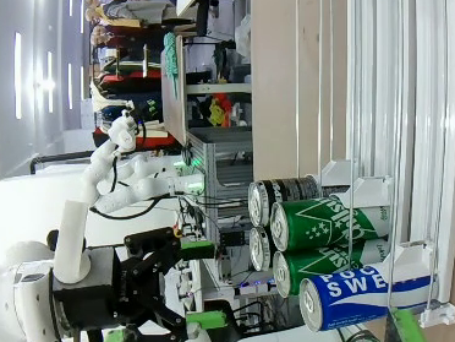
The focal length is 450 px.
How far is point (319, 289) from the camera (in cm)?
39.3
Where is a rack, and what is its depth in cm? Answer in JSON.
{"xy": [382, 68], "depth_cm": 48.4}
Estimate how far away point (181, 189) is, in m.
2.746
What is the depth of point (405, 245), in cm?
43.0
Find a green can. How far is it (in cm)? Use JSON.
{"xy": [313, 223], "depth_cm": 46.1}
